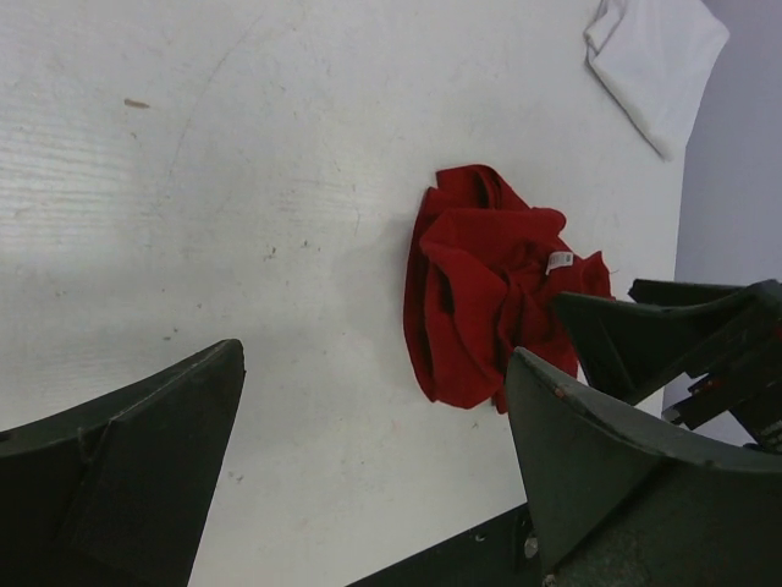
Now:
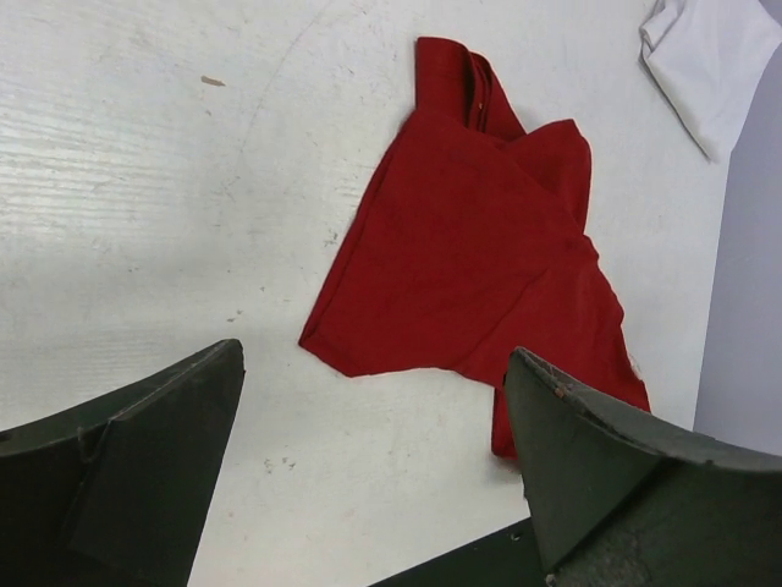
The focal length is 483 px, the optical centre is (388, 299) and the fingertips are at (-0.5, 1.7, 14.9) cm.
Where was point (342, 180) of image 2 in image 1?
[278, 195]
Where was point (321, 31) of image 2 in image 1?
[249, 49]
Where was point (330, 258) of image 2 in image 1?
[270, 273]
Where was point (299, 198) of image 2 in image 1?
[234, 215]
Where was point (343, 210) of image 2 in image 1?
[281, 225]
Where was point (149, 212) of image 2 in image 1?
[75, 235]
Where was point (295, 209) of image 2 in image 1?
[230, 226]
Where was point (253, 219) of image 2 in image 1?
[186, 238]
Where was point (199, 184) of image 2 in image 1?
[128, 205]
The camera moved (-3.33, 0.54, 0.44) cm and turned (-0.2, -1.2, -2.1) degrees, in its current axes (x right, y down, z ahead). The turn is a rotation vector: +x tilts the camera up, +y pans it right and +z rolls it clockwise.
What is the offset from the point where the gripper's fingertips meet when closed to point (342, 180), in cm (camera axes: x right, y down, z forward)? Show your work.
Same point in image 1: (278, 195)
Lens distortion: small
Corrected for the turn = (278, 195) rotated by (0.2, 1.2, 2.1) degrees = (292, 190)
Disparity in x = 292 - 342 = -50 px
Pixels from centre = 292 - 388 = -96 px
Depth = (focal length · move right - pixels from centre · move ahead) / disparity = (483 · (-3.33) - (-96) · 0.44) / (-50) = (-1608.39 - (-42.24)) / (-50) = -1566.15 / (-50) = 31.3 cm
Right of the camera = (x - centre x) · depth / focal length = (342 - 388) · 31.3 / 483 = -3.0 cm
Down from the camera = (y - centre y) · depth / focal length = (180 - 299) · 31.3 / 483 = -7.7 cm
From the fingertips = (right, down, depth) - fingertips = (-3.0, -7.7, 31.3) - (-0.5, 1.7, 14.9) = (-2.5, -9.4, 16.4) cm
If I closed now, would that point be between the fingertips? no
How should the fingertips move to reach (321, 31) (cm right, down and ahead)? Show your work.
Same point in image 1: (249, 49)
Lens distortion: small
Corrected for the turn = (249, 49) rotated by (0.2, 1.2, 2.1) degrees = (269, 44)
Disparity in x = 269 - 321 = -52 px
Pixels from centre = 269 - 388 = -119 px
Depth = (focal length · move right - pixels from centre · move ahead) / disparity = (483 · (-3.33) - (-119) · 0.44) / (-52) = (-1608.39 - (-52.36)) / (-52) = -1556.03 / (-52) = 29.9 cm
Right of the camera ≈ -4.2 cm
Down from the camera ≈ -16.7 cm
From the fingertips = (right, down, depth) - fingertips = (-4.2, -16.7, 29.9) - (-0.5, 1.7, 14.9) = (-3.7, -18.4, 15.0) cm
If I closed now, would that point be between the fingertips? no
